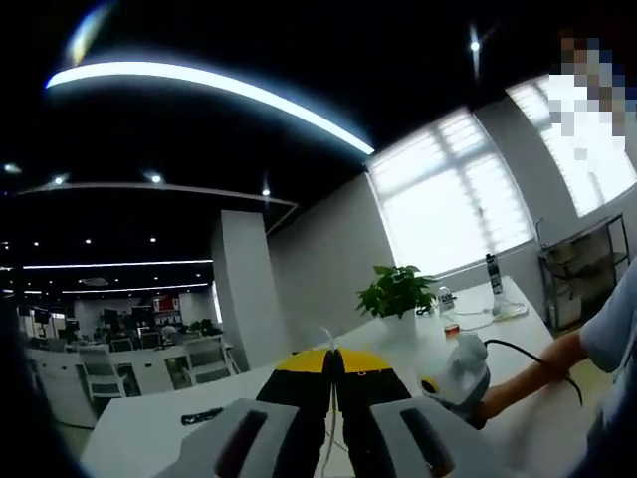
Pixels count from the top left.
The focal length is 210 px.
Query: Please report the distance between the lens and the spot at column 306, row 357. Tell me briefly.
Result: 0.10 m.
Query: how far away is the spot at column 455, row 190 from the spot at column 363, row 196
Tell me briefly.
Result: Looks like 1.16 m.
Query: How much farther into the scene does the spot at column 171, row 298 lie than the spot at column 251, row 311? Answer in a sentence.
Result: The spot at column 171, row 298 sits 1.25 m further back.
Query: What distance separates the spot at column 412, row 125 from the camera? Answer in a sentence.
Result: That's 2.05 m.
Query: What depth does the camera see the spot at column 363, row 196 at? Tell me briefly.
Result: About 2.62 m from the camera.
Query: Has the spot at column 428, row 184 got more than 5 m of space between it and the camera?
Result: no
